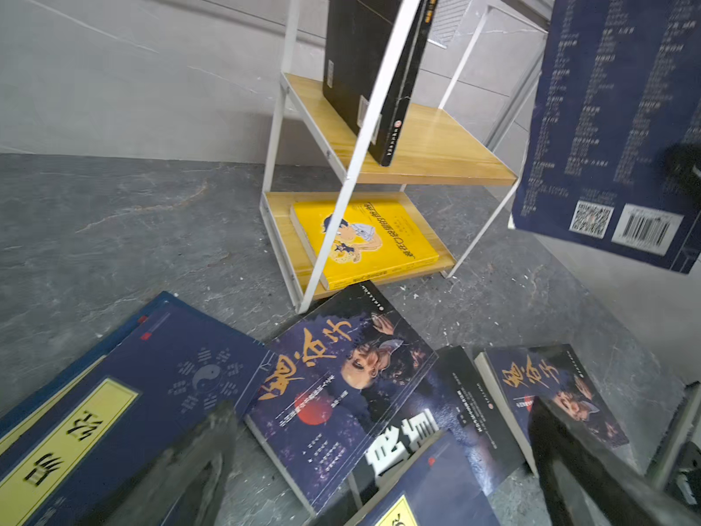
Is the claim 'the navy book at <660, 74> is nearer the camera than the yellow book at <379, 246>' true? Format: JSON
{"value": "yes"}
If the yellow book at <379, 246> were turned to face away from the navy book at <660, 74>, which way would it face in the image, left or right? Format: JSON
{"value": "left"}
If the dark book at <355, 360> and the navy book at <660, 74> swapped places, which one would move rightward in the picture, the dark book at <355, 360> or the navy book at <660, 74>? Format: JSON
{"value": "the dark book"}
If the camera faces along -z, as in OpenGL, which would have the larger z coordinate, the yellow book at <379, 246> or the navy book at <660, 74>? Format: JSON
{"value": "the navy book"}
